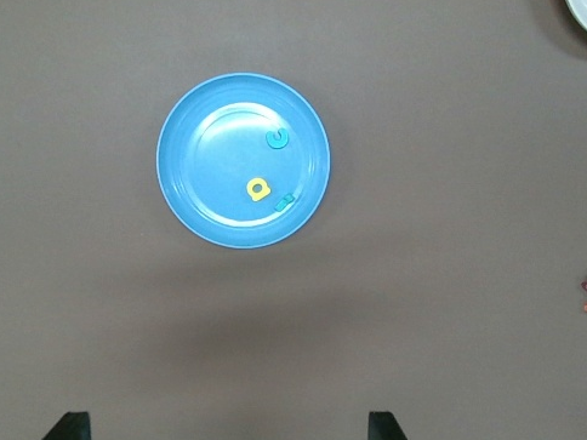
**Could you work out the distance between the spot at pixel (194,387) and the blue plate @ (191,186)?**
Roughly 26.4 centimeters

**Give the depth of the spot at pixel (194,387) relative to the camera.**
Roughly 59.9 centimeters

**Say the depth of the spot at pixel (175,346).**
Roughly 58.8 centimeters

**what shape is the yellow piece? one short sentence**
It's a small ring with a hole in the middle and a squarish, flared end.

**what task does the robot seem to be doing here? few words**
Probably sorting small pieces onto plates

**distance from camera to the blue plate @ (191,186)?**
Roughly 55.2 centimeters

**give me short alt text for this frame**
Small colored pieces on a blue plate, seen from above

